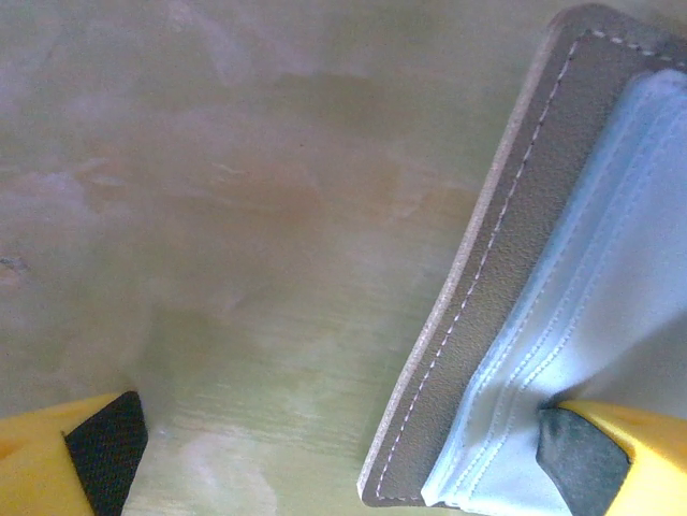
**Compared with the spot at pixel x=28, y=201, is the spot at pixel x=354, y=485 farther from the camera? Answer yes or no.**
Yes.

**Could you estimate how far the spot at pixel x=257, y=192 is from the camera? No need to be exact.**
Around 74 mm.

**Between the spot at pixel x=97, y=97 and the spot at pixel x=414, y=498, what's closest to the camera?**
The spot at pixel x=97, y=97.

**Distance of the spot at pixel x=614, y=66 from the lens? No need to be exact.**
Around 63 mm.

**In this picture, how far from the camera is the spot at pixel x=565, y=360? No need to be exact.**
Around 80 mm.

